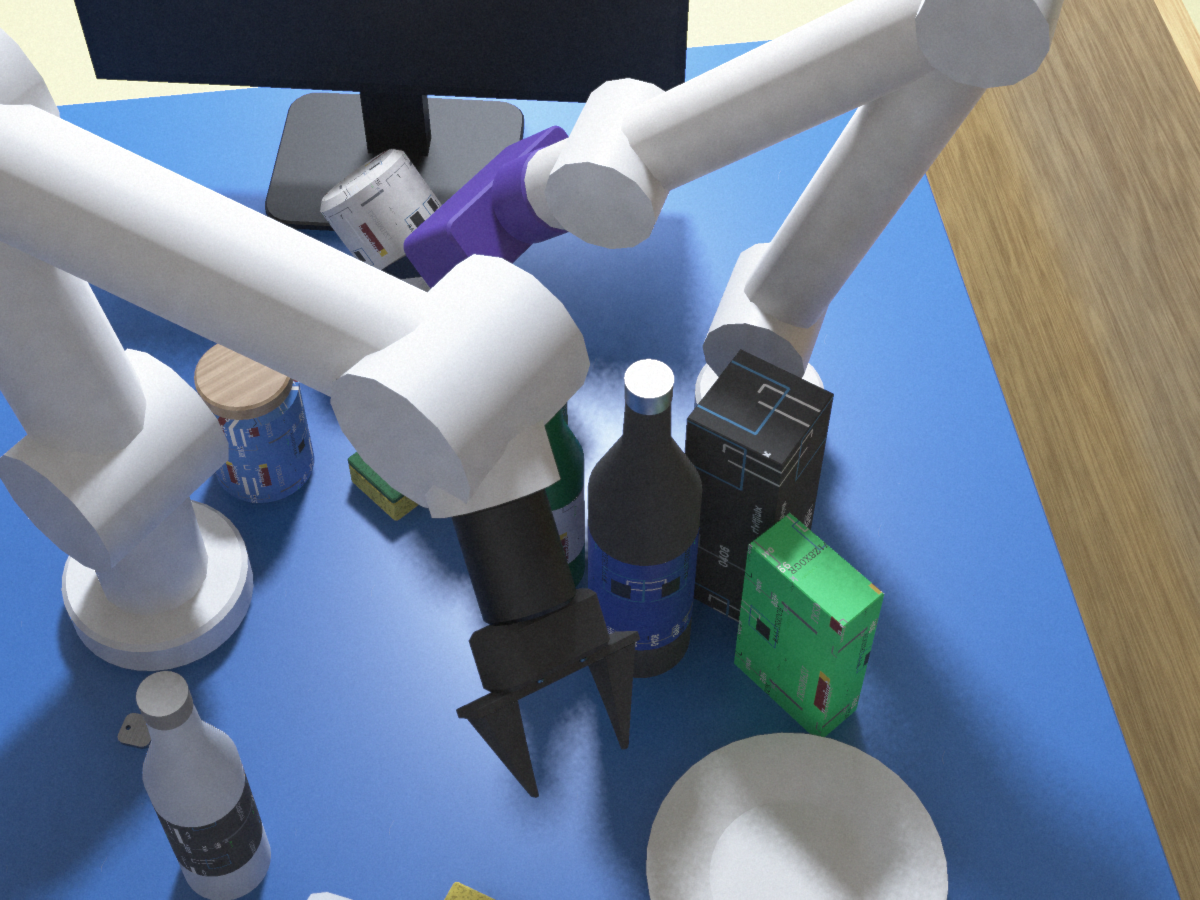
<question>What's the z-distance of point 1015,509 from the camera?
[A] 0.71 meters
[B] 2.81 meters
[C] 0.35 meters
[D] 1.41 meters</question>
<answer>[D]</answer>
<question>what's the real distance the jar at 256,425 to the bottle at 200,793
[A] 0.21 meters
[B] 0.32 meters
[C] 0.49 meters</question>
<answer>[B]</answer>
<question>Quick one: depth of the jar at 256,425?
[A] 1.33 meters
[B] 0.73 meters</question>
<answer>[A]</answer>
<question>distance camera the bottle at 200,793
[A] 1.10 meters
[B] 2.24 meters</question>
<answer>[A]</answer>
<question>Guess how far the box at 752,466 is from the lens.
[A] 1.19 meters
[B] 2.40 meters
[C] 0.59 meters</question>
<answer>[A]</answer>
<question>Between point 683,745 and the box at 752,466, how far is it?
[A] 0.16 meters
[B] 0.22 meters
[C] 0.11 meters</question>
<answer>[B]</answer>
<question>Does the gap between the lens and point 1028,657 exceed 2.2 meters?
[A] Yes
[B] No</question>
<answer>[B]</answer>
